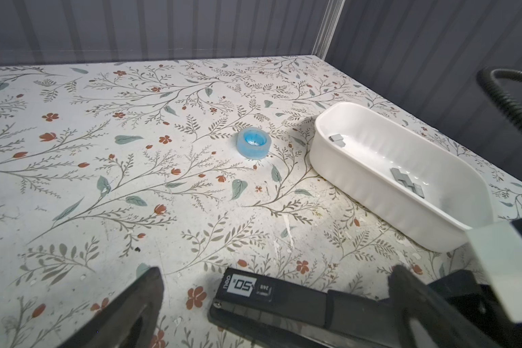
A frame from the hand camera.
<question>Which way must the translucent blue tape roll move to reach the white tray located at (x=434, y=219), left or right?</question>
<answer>right</answer>
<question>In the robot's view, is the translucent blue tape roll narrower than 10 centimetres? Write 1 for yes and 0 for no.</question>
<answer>1</answer>
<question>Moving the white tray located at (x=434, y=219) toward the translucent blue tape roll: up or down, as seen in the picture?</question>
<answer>up</answer>
